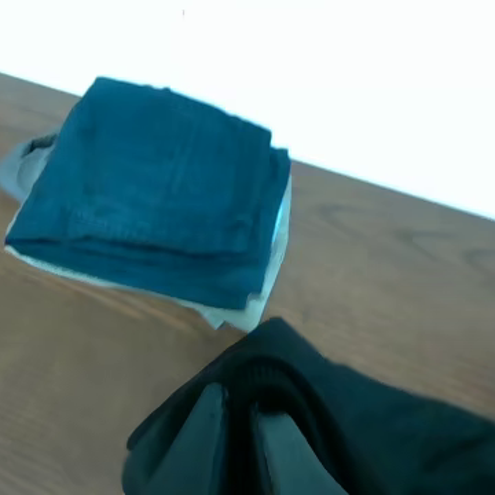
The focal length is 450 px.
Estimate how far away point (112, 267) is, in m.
0.431
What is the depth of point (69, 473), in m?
0.342
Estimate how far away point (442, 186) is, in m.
0.640
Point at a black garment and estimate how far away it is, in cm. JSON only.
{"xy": [399, 444], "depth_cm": 39.2}
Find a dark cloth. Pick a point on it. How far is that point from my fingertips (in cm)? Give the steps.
Where the fingertips would meet: at (235, 405), depth ≈ 9.5 cm
Dark cloth: at (149, 211), depth ≈ 44.8 cm
Forward = object depth − fingertip depth = 44.8 − 9.5 = 35.3 cm
Right of the fingertips ≈ -9.0 cm
Down from the fingertips ≈ -7.0 cm
Distance = √(forward² + right² + down²) = √(35.3² + (-9.0)² + (-7.0)²) = 37.1 cm
